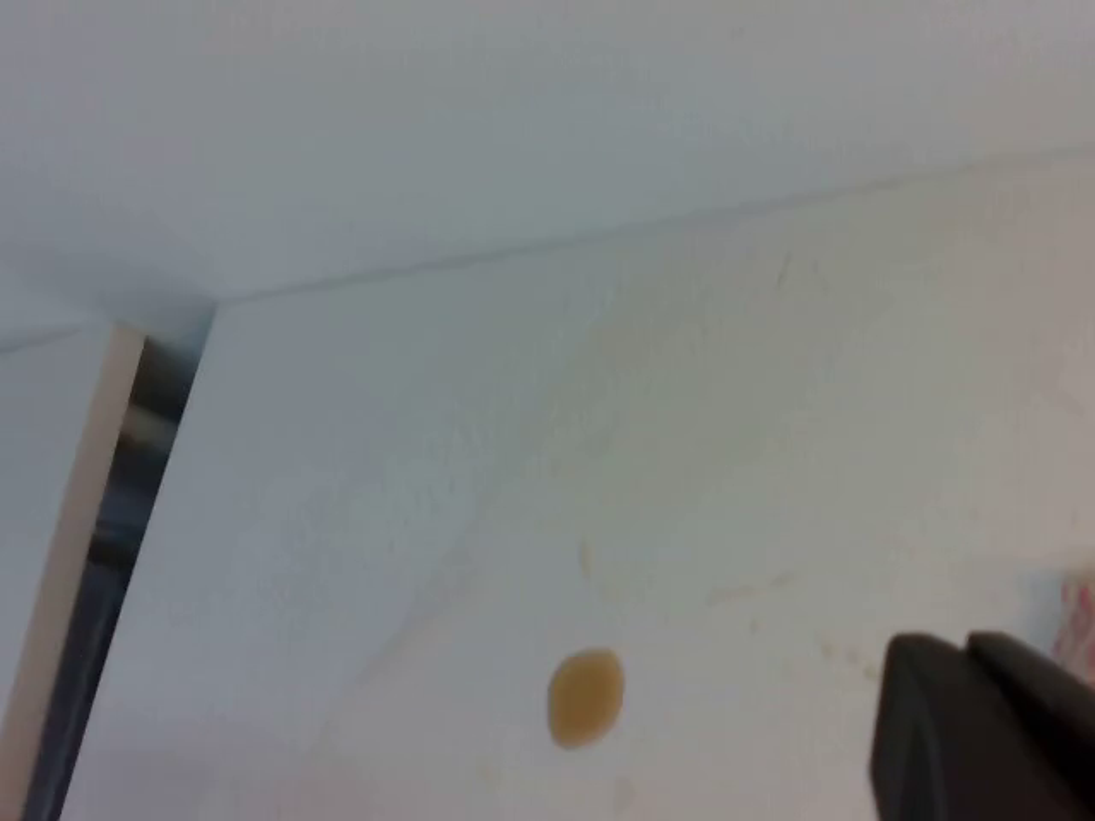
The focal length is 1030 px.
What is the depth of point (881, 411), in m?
0.462
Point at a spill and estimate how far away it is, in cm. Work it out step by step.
Position in the image: (587, 698)
Opposite edges: (585, 650), (585, 744)
Span in pixels = 744 - 650 = 94 px
Actual span: about 4.3 cm
Depth = focal length * actual span / span in pixels = 1030 * 4.3 / 94 = 47.1 cm
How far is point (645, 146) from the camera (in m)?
0.514
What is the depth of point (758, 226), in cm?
53.7
